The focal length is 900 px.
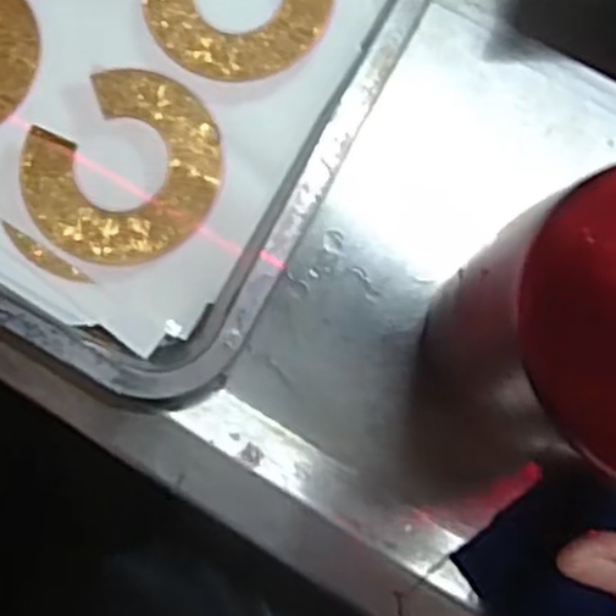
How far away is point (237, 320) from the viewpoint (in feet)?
1.182

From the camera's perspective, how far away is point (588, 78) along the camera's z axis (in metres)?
0.394

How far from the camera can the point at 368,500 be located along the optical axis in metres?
0.375

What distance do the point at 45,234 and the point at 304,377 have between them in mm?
122

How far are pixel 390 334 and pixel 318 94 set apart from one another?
0.105 metres

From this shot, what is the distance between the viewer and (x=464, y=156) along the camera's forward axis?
1.272 feet

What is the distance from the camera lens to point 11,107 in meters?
0.379

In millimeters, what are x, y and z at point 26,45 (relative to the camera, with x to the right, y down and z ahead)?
(-126, -116, 381)

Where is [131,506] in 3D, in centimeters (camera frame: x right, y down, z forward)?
(-7.2, 7.8, 38.6)

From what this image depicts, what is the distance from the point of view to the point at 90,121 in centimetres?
37.8

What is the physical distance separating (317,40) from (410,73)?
0.150ft

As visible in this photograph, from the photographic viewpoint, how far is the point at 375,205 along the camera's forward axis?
38.4cm

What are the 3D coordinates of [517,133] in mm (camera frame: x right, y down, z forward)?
(92, -77, 389)

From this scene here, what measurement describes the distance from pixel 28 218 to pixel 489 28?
22.0cm

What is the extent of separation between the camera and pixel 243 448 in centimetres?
37.2

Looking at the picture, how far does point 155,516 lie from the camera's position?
0.394 m

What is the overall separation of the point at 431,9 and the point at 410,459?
19.5 cm

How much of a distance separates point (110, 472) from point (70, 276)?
8.1 centimetres
